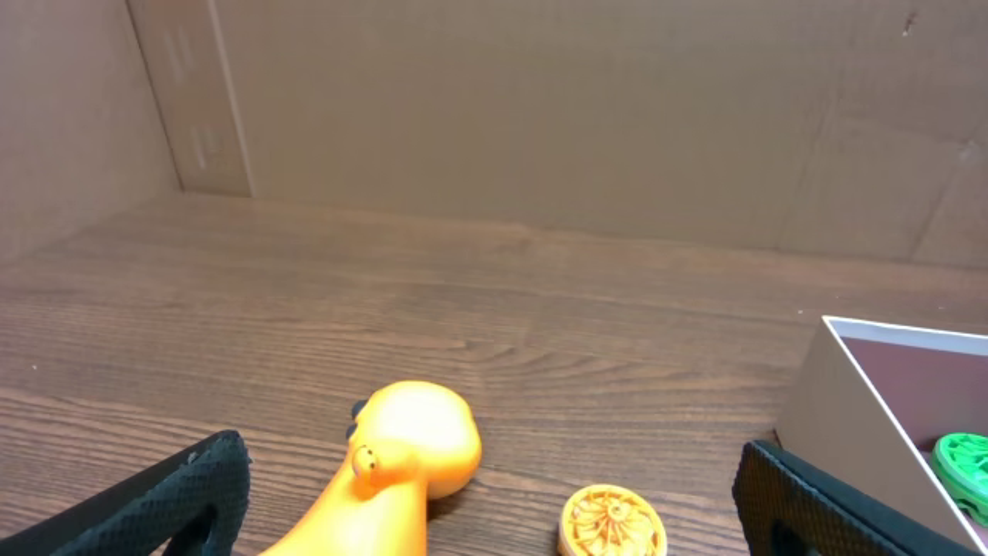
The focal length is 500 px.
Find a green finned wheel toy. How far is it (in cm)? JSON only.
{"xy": [962, 448], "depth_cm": 29.7}
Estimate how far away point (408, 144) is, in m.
0.594
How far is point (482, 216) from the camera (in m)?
0.625
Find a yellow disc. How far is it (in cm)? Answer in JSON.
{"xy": [609, 519], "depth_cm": 25.0}
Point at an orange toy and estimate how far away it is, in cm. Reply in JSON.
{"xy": [412, 453], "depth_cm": 23.3}
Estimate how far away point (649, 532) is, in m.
0.244
